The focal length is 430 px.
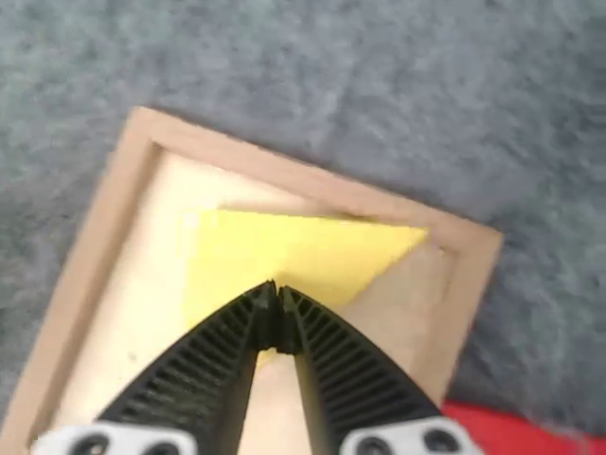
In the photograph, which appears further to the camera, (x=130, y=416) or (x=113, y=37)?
(x=113, y=37)

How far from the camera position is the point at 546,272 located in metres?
0.130

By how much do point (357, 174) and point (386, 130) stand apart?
1.6cm

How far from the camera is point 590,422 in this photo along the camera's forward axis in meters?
0.131

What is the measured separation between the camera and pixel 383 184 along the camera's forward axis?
0.131 meters

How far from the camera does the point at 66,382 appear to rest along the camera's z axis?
0.141 metres

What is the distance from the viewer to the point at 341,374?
9.2 centimetres

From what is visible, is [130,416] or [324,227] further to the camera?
[324,227]

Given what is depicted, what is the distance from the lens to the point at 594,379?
0.130 metres

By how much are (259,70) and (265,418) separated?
108mm

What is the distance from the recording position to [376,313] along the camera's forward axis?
0.133 m

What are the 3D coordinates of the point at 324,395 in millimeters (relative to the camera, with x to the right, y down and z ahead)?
(5, 35, 87)

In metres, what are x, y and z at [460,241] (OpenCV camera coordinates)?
(0.048, 0.006, 0.128)

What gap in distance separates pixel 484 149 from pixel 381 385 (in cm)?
7.8

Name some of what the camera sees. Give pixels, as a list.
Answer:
- yellow triangle (285, 250)

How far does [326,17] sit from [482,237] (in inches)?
3.17

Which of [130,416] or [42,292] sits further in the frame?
[42,292]

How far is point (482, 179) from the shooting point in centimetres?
12.9
